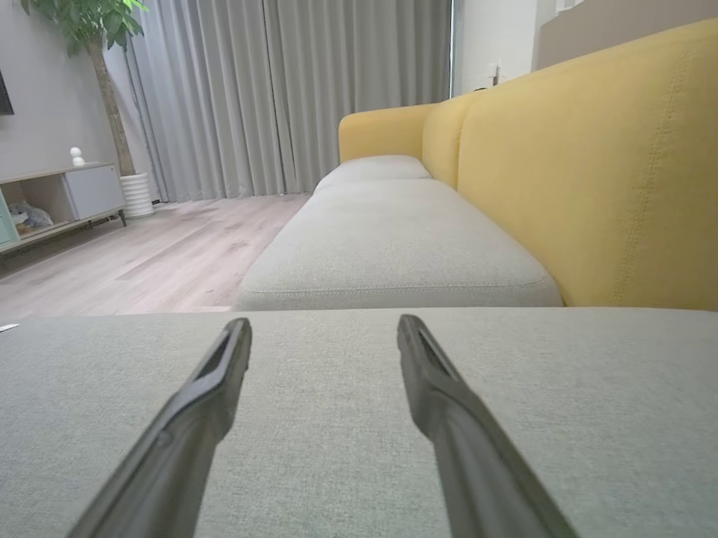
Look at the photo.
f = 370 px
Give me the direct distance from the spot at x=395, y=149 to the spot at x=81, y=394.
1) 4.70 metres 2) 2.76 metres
2)
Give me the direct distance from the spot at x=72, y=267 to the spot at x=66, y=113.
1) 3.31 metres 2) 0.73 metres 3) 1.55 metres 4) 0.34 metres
3)
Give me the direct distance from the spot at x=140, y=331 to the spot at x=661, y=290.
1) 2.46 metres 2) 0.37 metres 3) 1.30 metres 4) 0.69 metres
4)
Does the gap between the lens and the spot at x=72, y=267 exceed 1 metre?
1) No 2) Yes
2)
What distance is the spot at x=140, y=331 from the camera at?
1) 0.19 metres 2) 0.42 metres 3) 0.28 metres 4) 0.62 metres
2)
